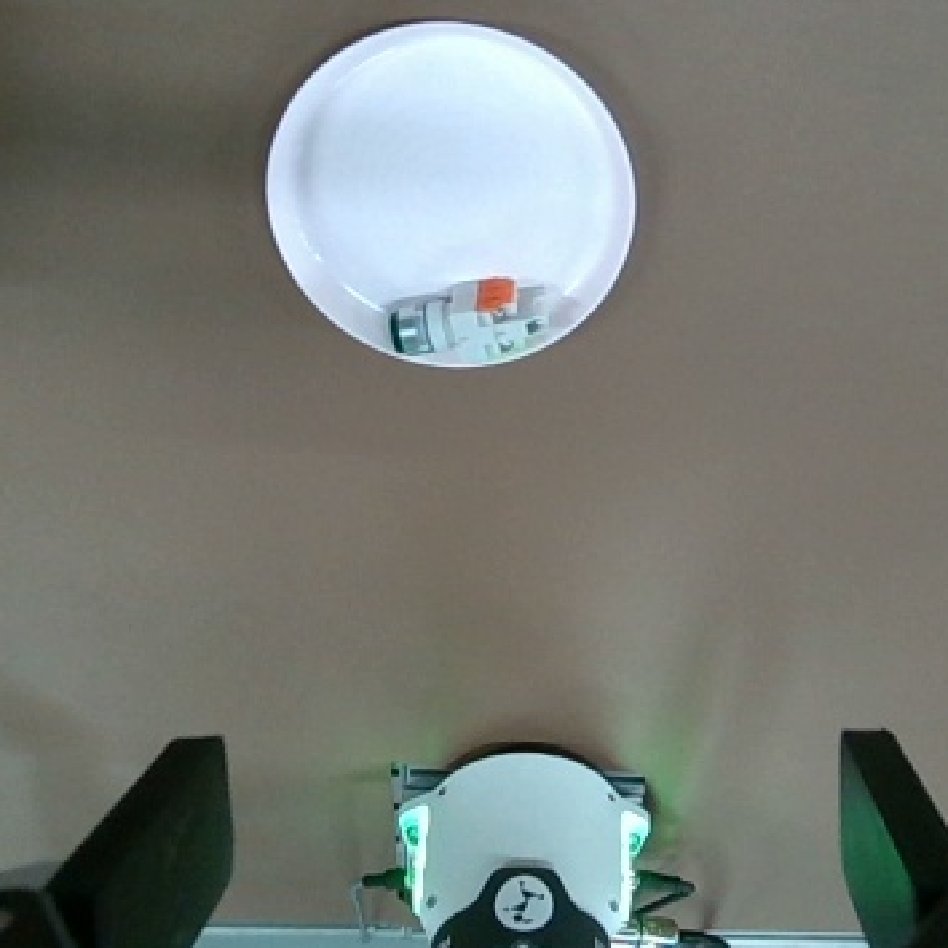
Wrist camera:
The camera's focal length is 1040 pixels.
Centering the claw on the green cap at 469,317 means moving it 5.5 cm to the left and 4.4 cm up.
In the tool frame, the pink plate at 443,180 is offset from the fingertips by 6.7 cm to the left, 11.4 cm up and 38.2 cm forward.
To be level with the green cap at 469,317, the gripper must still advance 38.3 cm.
